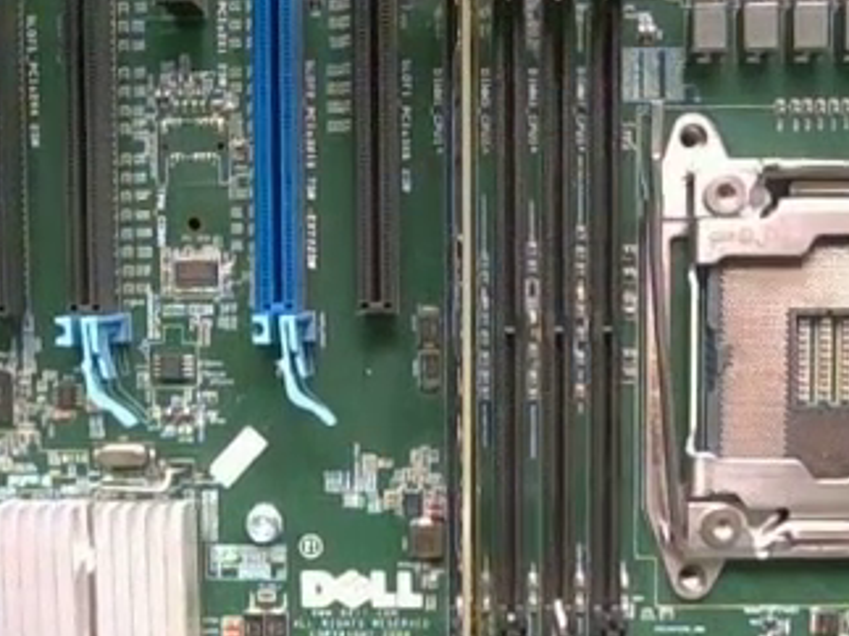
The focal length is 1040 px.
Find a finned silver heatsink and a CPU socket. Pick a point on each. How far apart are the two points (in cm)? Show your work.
Finned silver heatsink: pixel (93, 603), depth ≈ 22.5 cm
CPU socket: pixel (824, 361), depth ≈ 22.2 cm
Gap across the image ≈ 16.6 cm
Depth gap = 22.5 - 22.2 = 0.3 cm
Total distance = √(gap across the image² + depth gap²) = √(16.6² + 0.3²) = 16.6 cm
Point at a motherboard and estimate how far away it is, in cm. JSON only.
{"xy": [503, 235], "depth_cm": 22.1}
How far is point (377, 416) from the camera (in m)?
0.227
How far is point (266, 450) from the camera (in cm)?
22.9
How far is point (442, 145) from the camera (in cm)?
22.3
